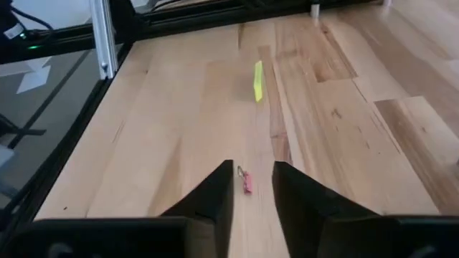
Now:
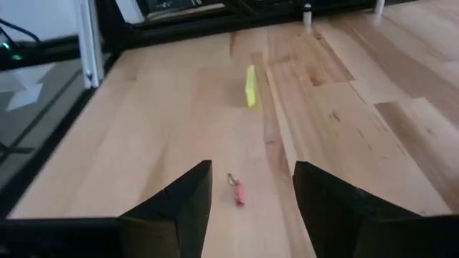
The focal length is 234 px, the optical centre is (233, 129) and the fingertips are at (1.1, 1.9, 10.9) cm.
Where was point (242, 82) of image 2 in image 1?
[250, 77]
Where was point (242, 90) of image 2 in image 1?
[250, 85]
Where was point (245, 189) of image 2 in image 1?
[252, 179]
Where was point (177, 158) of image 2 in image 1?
[191, 151]
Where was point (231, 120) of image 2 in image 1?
[238, 115]
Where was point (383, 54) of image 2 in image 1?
[387, 50]
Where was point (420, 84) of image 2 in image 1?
[420, 83]
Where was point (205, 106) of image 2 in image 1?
[215, 100]
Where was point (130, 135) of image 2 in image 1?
[146, 127]
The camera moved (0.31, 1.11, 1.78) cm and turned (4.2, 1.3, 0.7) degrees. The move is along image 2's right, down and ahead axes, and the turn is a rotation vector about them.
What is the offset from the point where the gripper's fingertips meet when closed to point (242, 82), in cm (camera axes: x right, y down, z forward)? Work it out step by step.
Match in image 1: (250, 77)
Lens distortion: small, but the parallax is too slight for a reliable depth
Depth ~ 27.0 cm
Right of the camera = (x - centre x) * depth / focal length = (242 - 233) * 27.0 / 234 = 1.0 cm
Down from the camera = (y - centre y) * depth / focal length = (82 - 129) * 27.0 / 234 = -5.4 cm
Offset = (right, down, depth) - fingertips = (1.0, -5.4, 27.0) - (1.1, 1.9, 10.9) = (-0.1, -7.3, 16.1) cm
Between the fingers? no
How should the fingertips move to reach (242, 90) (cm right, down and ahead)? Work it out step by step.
Match in image 1: (250, 85)
Lens distortion: small
With the camera's turn undone = (250, 85) rotated by (-4.2, -1.3, -0.7) degrees = (244, 102)
Shift in y = 102 - 90 = 12 px
Pixels from centre = 102 - 129 = -27 px
Depth = (focal length * move down - pixels from centre * move ahead) / shift = (234 * 1.11 - (-27) * 1.78) / 12 = (259.74 - (-48.06)) / 12 = 307.8 / 12 = 25.7 cm
Right of the camera = (x - centre x) * depth / focal length = (242 - 233) * 25.7 / 234 = 1.0 cm
Down from the camera = (y - centre y) * depth / focal length = (90 - 129) * 25.7 / 234 = -4.3 cm
Offset = (right, down, depth) - fingertips = (1.0, -4.3, 25.7) - (1.1, 1.9, 10.9) = (-0.1, -6.2, 14.8) cm
Between the fingers? no
